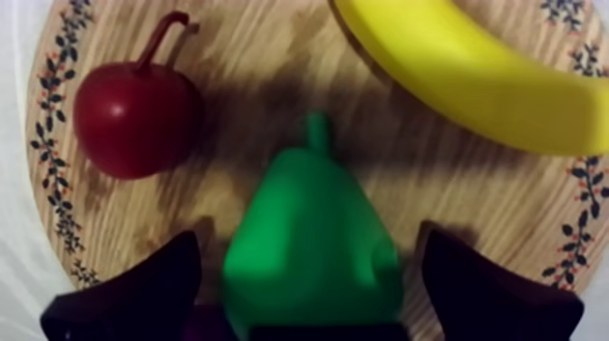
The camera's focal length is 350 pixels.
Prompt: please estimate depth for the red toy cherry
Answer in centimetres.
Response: 11.4 centimeters

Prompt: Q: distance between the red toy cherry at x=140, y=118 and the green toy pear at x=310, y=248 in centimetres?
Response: 7.4 centimeters

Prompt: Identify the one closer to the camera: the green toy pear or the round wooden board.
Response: the green toy pear

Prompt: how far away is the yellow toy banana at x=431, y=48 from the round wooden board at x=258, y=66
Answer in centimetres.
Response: 7.4 centimeters

